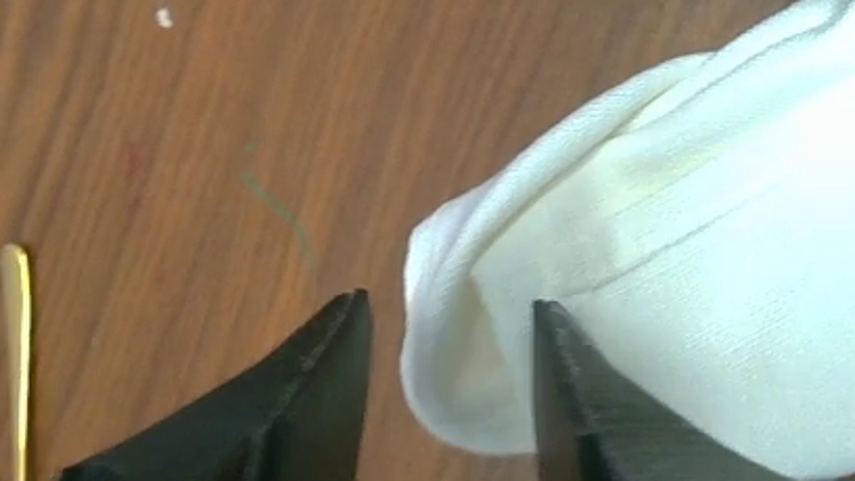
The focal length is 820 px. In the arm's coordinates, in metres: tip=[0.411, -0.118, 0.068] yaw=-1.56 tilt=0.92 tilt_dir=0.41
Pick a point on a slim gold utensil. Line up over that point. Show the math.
Slim gold utensil: pixel (13, 262)
Where the gripper would land: (514, 297)
Offset right in the image ~ -0.184 m
Offset up in the image ~ -0.004 m
Image right, in the arm's axes = (cos(yaw), sin(yaw)) = (cos(-1.56), sin(-1.56)) = (0.011, -1.000)
Image up, in the arm's axes = (-sin(yaw), cos(yaw)) = (1.000, 0.011)
Move = offset right * image right + offset up * image up = -0.184 * (0.011, -1.000) + (-0.004) * (1.000, 0.011) = (-0.006, 0.184) m
Goal = tip + move = (0.411, -0.118) + (-0.006, 0.184) = (0.405, 0.066) m
Distance to move = sqrt((-0.006)**2 + 0.184**2) = 0.184 m
Lined up before moving (within 0.02 m)? 0.184 >= 0.02, so no
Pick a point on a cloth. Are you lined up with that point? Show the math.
Cloth: pixel (837, 239)
Where the gripper would land: (514, 297)
Offset right in the image ~ 0.063 m
Offset up in the image ~ 0.015 m
Image right, in the arm's axes = (cos(yaw), sin(yaw)) = (cos(-1.56), sin(-1.56)) = (0.011, -1.000)
Image up, in the arm's axes = (-sin(yaw), cos(yaw)) = (1.000, 0.011)
Move = offset right * image right + offset up * image up = 0.063 * (0.011, -1.000) + 0.015 * (1.000, 0.011) = (0.016, -0.063) m
Goal = tip + move = (0.411, -0.118) + (0.016, -0.063) = (0.427, -0.181) m
Distance to move = sqrt(0.016**2 + (-0.063)**2) = 0.065 m
Lined up (within 0.02 m)? 0.065 >= 0.02, so no
